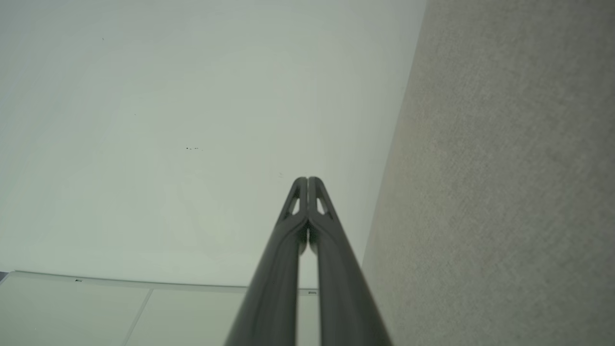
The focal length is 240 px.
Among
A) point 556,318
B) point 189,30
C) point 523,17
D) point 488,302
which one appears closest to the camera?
point 556,318

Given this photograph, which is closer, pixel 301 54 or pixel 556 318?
pixel 556 318

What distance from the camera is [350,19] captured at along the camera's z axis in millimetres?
469

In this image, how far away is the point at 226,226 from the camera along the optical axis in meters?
0.863

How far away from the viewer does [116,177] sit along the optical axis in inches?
29.40

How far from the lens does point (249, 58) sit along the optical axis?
1.725 feet

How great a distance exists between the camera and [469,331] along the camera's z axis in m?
0.195

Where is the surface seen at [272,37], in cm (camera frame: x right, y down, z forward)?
(-7.3, -28.3, 49.8)

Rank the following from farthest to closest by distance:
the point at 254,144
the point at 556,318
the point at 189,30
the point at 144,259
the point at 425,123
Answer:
the point at 144,259 > the point at 254,144 > the point at 189,30 > the point at 425,123 > the point at 556,318

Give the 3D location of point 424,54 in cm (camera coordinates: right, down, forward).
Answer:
(14.8, -14.6, 29.0)

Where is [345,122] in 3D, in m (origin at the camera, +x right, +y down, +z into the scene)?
(0.100, -0.122, 0.602)

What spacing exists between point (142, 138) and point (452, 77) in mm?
749

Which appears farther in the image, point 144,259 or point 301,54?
point 144,259

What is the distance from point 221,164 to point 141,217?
44.6 centimetres

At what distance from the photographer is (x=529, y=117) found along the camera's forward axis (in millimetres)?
143

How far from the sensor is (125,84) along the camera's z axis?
0.570 meters

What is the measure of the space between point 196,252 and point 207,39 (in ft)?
2.664

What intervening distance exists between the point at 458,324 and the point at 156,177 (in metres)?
0.826

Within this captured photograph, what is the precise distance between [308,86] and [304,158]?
203mm

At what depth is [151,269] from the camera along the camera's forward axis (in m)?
1.050

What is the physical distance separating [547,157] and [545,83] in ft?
0.144

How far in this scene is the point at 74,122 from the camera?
634 mm
